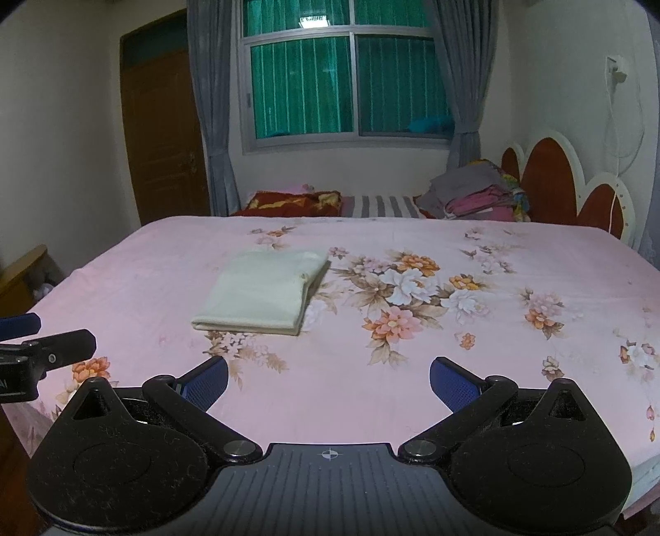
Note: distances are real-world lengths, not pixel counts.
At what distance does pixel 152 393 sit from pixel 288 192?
7.647ft

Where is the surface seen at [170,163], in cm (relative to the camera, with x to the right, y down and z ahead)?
(-136.5, -104.6, 222.1)

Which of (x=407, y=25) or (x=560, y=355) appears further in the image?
(x=407, y=25)

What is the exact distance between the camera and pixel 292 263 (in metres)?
0.600

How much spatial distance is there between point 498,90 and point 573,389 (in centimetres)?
252.8

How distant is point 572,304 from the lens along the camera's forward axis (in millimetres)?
478

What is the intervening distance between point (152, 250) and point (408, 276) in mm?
710

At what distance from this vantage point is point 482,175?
1.660 meters

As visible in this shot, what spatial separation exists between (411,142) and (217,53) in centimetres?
160.9

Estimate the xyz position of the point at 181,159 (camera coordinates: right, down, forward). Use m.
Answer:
(-1.243, -1.051, 2.201)

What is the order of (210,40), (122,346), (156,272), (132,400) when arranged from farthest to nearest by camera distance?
(210,40) > (156,272) > (122,346) > (132,400)

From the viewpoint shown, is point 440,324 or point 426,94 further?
point 426,94

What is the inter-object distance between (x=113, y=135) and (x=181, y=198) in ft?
3.245

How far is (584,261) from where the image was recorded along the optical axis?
0.628 metres

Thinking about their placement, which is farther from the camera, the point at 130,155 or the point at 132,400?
the point at 130,155

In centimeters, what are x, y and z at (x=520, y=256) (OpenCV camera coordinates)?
(48.6, -7.6, 68.2)

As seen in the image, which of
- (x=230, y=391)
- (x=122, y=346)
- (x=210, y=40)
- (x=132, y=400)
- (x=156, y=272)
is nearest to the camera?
(x=132, y=400)

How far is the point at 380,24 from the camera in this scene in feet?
5.408

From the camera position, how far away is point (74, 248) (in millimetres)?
1845

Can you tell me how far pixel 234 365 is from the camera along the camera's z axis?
40.1 cm

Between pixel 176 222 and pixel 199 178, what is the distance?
4.961ft

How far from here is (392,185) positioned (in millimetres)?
2213

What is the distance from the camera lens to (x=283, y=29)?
5.693 ft
